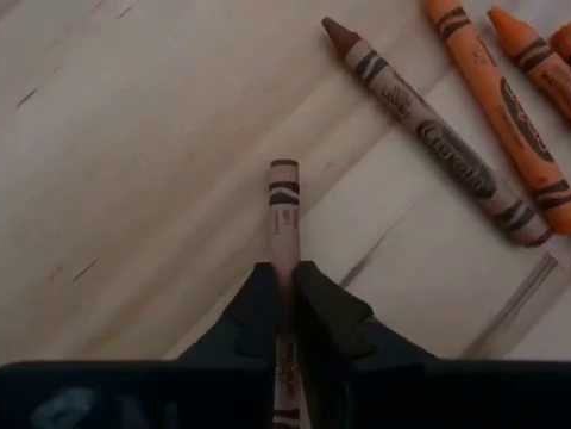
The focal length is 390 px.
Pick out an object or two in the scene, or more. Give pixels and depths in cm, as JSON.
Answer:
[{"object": "seemingly brown crayon", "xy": [281, 221], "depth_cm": 9.7}]

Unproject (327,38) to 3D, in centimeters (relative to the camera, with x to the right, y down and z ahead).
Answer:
(1.2, -4.9, 10.8)

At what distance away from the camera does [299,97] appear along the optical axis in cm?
10.5

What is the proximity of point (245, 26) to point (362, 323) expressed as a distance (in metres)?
0.083

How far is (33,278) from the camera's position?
0.300 feet

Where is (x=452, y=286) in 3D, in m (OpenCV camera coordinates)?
(0.044, 0.019, 0.105)

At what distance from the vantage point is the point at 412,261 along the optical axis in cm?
10.5

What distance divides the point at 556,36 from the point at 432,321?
0.087m

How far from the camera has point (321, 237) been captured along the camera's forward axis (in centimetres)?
10.2

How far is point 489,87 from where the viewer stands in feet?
0.354

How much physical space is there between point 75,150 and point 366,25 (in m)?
0.087

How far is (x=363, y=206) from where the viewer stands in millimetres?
104

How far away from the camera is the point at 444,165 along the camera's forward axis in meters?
0.107

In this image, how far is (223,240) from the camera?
99 millimetres

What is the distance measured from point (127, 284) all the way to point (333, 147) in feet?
0.212
